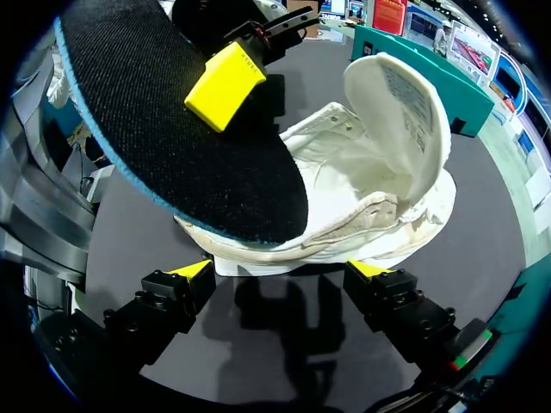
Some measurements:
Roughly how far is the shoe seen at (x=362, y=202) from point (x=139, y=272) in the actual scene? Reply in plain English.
Around 25.1 cm, point to point.
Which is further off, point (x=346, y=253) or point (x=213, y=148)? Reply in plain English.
It's point (x=346, y=253).
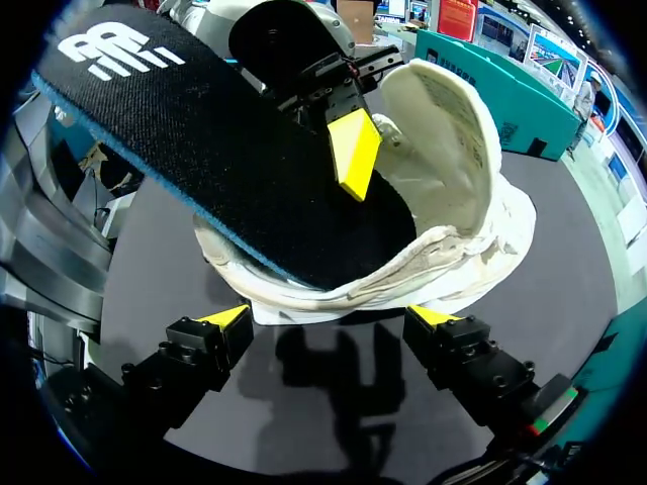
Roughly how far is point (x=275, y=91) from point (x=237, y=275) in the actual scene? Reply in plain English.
Around 13.5 cm, point to point.
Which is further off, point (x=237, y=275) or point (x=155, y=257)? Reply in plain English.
It's point (x=155, y=257).
